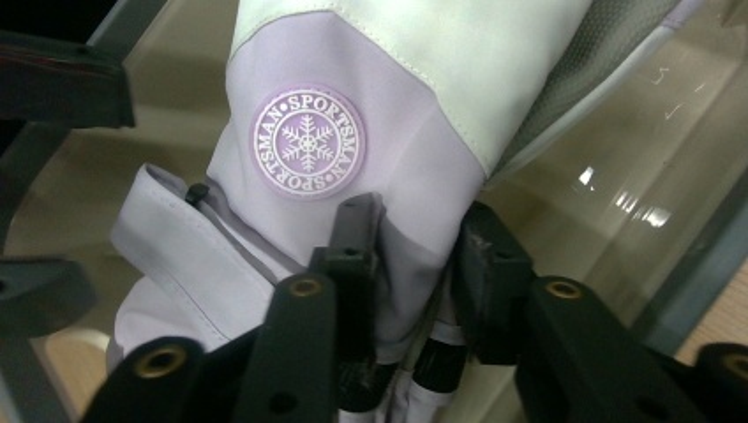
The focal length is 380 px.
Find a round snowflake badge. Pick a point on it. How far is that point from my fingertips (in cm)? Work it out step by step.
Where the fingertips would meet: pixel (403, 233), depth ≈ 11.2 cm
Round snowflake badge: pixel (306, 140), depth ≈ 8.8 cm
Forward = object depth - fingertip depth = 8.8 - 11.2 = -2.4 cm
Right of the fingertips ≈ -2.4 cm
Down from the fingertips ≈ -2.3 cm
Total distance = sqrt(forward^2 + right^2 + down^2) = sqrt((-2.4)^2 + (-2.4)^2 + (-2.3)^2) = 4.1 cm
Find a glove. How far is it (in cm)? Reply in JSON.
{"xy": [353, 71], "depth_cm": 8.5}
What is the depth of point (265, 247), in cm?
9.3
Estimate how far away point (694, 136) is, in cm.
14.5
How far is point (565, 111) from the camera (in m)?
0.089
